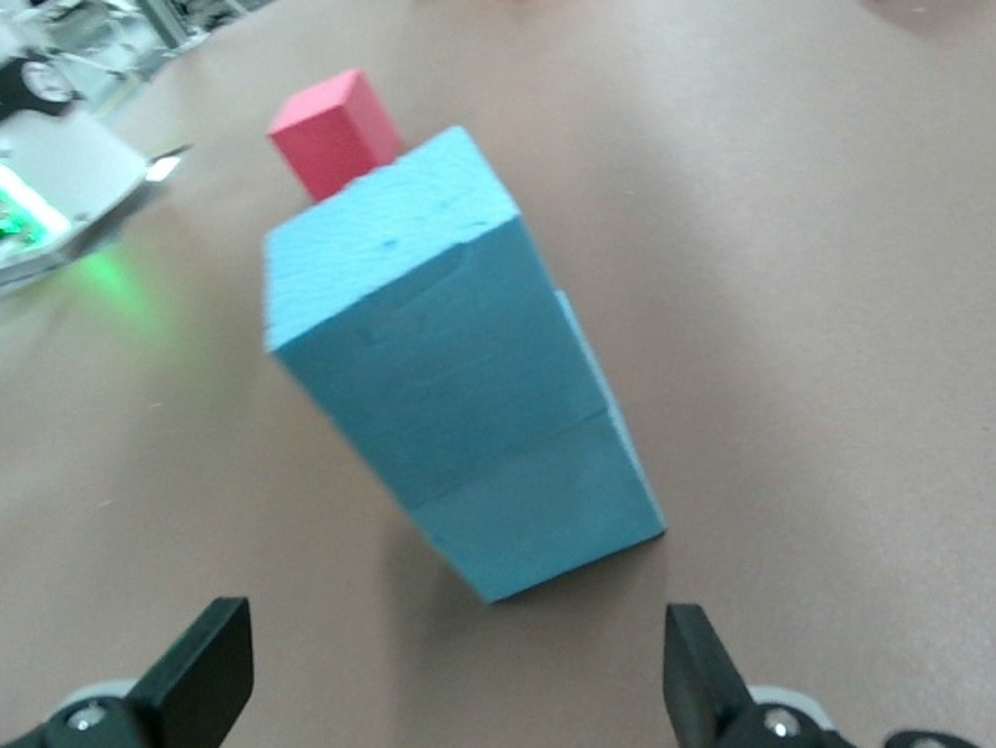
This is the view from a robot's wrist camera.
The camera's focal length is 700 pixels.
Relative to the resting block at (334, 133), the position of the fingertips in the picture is lower.
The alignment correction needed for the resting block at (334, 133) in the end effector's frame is 103 mm to the left and 176 mm up.
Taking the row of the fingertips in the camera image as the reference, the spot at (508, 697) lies below it.
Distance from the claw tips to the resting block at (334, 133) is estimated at 384 mm.
